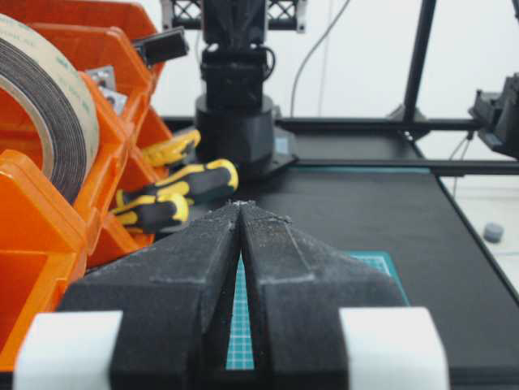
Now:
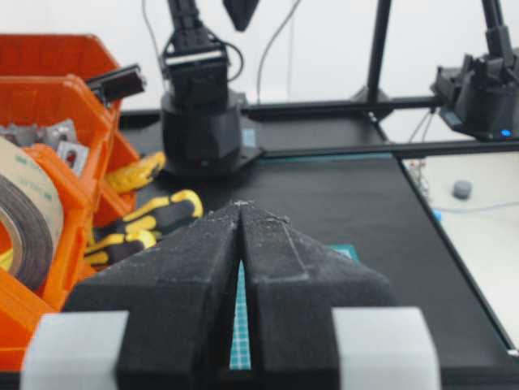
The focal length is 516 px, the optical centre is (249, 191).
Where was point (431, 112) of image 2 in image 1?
[469, 138]
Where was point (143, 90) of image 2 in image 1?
[186, 54]
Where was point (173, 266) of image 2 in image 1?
on the gripper
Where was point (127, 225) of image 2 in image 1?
[159, 190]
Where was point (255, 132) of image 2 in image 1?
[287, 140]
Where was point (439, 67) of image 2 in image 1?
[479, 91]
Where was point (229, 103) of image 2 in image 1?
[263, 108]
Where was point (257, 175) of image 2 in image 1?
[289, 181]
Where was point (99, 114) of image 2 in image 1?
[139, 68]
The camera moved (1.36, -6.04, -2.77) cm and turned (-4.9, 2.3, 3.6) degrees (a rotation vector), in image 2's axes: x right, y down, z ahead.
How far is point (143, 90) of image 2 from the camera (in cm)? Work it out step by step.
Match in image 1: (186, 54)
Lens distortion: small
With the camera's turn undone = (186, 54) rotated by (4.9, -2.3, -3.6) degrees = (153, 10)
Shift in y = 10 - 90 = -80 px
Pixels from centre = 10 - 191 = -181 px
Depth = (focal length × move down - pixels from centre × move ahead) / shift = (516 × (-6.04) - (-181) × (-2.77)) / (-80) = (-3116.64 - 501.37) / (-80) = -3618.01 / (-80) = 45.2 cm
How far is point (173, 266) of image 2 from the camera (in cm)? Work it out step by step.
Match in image 1: it moves with the camera, so can't triangulate
Depth by eye ≈ 8.7 cm
